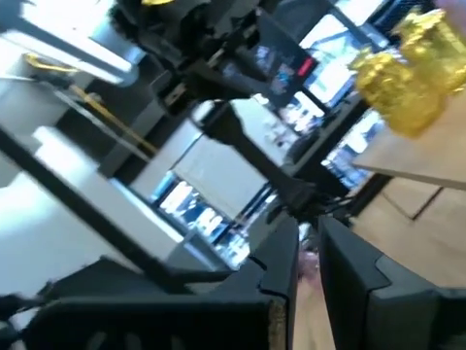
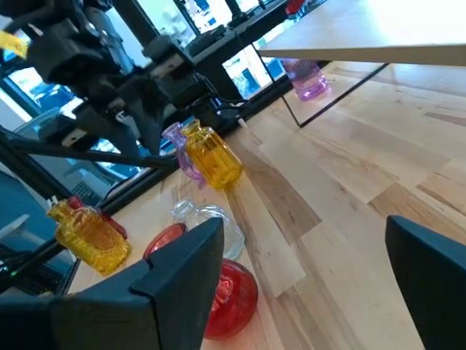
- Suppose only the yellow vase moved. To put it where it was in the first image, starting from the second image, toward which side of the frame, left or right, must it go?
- right
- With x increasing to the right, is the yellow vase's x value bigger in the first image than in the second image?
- yes
